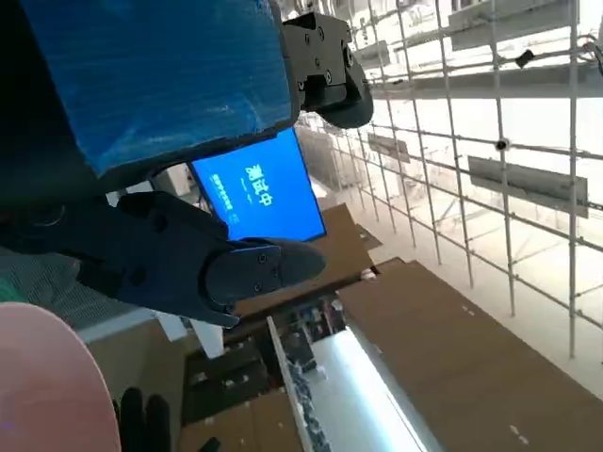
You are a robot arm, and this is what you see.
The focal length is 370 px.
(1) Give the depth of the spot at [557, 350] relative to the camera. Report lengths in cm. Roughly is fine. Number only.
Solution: 276
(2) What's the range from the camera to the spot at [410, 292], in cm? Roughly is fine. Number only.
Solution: 348
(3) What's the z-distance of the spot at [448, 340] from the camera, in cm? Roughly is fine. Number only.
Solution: 291
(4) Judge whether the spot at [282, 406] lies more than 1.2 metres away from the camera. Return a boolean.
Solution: true
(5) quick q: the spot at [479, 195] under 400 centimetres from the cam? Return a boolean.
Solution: true
